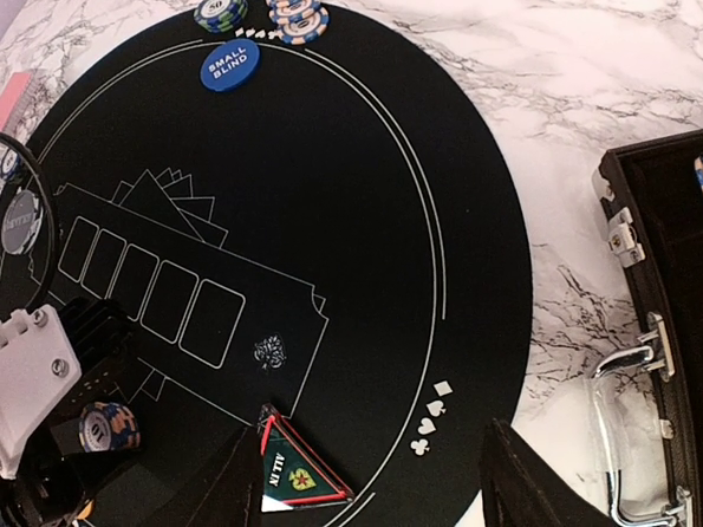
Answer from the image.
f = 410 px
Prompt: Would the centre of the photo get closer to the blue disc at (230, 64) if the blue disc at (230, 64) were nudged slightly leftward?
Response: no

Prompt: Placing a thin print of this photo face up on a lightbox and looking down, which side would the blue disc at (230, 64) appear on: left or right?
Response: left

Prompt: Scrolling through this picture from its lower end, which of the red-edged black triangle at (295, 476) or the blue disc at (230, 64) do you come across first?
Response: the red-edged black triangle

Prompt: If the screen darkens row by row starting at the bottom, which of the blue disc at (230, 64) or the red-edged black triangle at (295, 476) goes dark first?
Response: the red-edged black triangle

